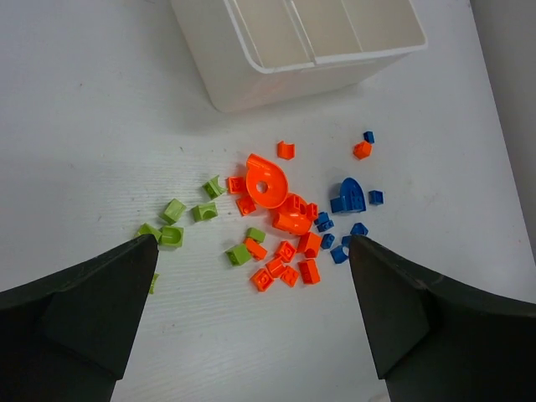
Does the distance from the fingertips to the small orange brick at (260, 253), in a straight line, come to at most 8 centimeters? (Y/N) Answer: N
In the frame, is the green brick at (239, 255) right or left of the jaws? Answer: left
